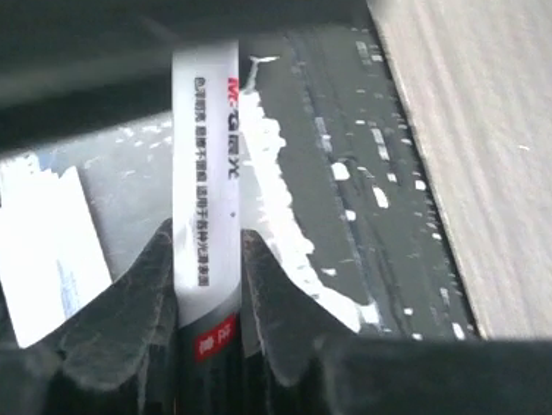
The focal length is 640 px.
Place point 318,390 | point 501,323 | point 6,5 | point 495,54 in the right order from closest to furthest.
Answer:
point 318,390 → point 6,5 → point 495,54 → point 501,323

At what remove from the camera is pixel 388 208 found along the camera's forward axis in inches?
15.84

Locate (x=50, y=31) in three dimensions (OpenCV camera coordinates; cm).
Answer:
(-2.6, -2.0, 7.0)

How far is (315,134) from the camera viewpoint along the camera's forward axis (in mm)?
428

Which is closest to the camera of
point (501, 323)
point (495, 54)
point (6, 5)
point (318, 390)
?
point (318, 390)

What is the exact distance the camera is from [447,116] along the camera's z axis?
1.197ft

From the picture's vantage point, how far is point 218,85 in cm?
9.0

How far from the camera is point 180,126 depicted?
0.090 meters

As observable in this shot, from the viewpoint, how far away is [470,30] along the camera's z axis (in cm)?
34.7

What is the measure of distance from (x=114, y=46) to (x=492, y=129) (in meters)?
0.309

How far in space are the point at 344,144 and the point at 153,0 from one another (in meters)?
0.349

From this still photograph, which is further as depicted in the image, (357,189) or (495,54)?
(357,189)

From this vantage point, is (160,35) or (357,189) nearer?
(160,35)

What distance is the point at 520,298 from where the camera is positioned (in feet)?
1.170

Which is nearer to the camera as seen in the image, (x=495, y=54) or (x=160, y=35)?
(x=160, y=35)

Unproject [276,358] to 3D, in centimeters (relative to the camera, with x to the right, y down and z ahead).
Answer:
(0.0, 1.7, 7.5)

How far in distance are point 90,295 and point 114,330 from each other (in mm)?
603

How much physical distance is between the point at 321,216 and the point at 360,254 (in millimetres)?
37

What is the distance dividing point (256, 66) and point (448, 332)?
0.717 ft

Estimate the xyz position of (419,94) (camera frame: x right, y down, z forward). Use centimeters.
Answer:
(8.3, -6.7, 37.5)

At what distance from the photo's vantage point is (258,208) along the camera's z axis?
18.79 inches

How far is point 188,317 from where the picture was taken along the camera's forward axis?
9.6cm

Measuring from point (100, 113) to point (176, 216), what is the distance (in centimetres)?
3.9
